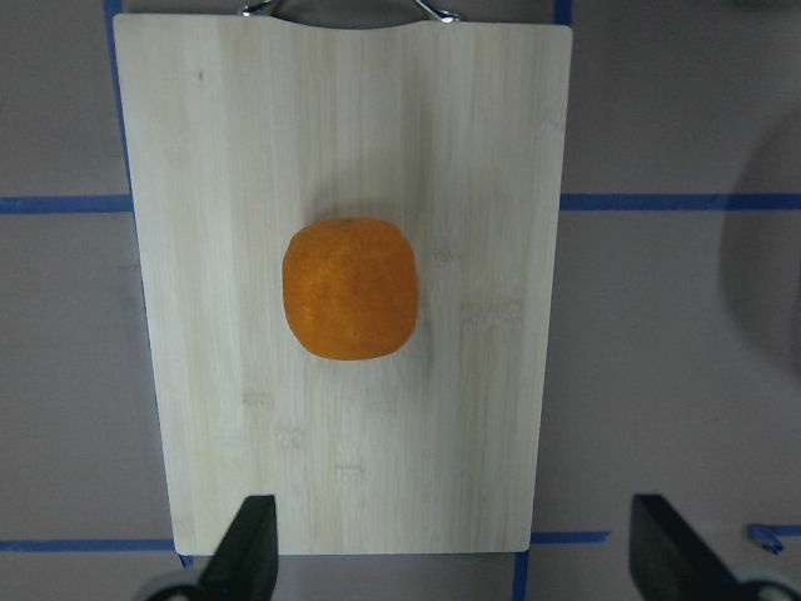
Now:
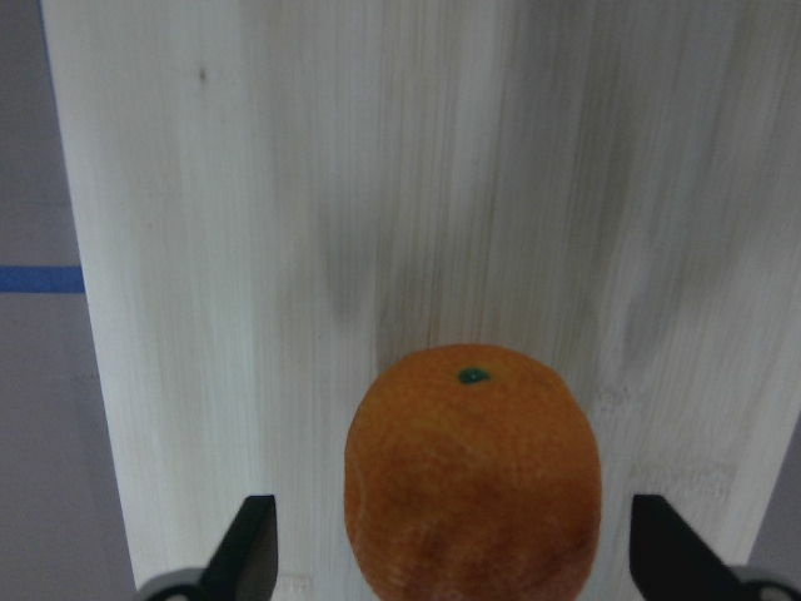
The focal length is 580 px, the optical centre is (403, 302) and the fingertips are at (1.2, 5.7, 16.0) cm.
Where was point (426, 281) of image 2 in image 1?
[328, 188]
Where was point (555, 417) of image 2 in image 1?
[387, 236]
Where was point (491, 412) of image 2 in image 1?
[352, 229]
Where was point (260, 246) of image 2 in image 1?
[234, 171]
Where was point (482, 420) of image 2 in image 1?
[347, 232]
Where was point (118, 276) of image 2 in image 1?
[153, 193]
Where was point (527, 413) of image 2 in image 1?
[371, 231]
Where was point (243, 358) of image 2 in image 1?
[225, 241]
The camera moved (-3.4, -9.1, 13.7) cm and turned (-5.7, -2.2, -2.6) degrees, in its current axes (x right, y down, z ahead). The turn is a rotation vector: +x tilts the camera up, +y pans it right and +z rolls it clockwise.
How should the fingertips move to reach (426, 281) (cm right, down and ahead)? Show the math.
In image 1: (328, 188)
Lens distortion: small
Without the rotation = (328, 188) rotated by (5.7, 2.2, 2.6) degrees = (356, 124)
Shift in y = 124 - 281 = -157 px
Pixels from centre = 124 - 302 = -178 px
Depth = (focal length * move down - pixels from centre * move ahead) / shift = (580 * (-9.1) - (-178) * 13.7) / (-157) = (-5278 - (-2438.6)) / (-157) = -2839.4 / (-157) = 18.1 cm
Right of the camera = (x - centre x) * depth / focal length = (426 - 403) * 18.1 / 580 = 0.7 cm
Down from the camera = (y - centre y) * depth / focal length = (281 - 302) * 18.1 / 580 = -0.7 cm
From the fingertips = (right, down, depth) - fingertips = (0.7, -0.7, 18.1) - (1.2, 5.7, 16.0) = (-0.5, -6.4, 2.1) cm
If I closed now, would that point be between the fingertips? no
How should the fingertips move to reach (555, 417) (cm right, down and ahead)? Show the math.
In image 1: (387, 236)
Lens distortion: small
Without the rotation = (387, 236) rotated by (5.7, 2.2, 2.6) degrees = (414, 177)
Shift in y = 177 - 417 = -240 px
Pixels from centre = 177 - 302 = -125 px
Depth = (focal length * move down - pixels from centre * move ahead) / shift = (580 * (-9.1) - (-125) * 13.7) / (-240) = (-5278 - (-1712.5)) / (-240) = -3565.5 / (-240) = 14.9 cm
Right of the camera = (x - centre x) * depth / focal length = (555 - 403) * 14.9 / 580 = 3.9 cm
Down from the camera = (y - centre y) * depth / focal length = (417 - 302) * 14.9 / 580 = 3.0 cm
From the fingertips = (right, down, depth) - fingertips = (3.9, 3.0, 14.9) - (1.2, 5.7, 16.0) = (2.7, -2.7, -1.1) cm
If I closed now, would that point be between the fingertips? no
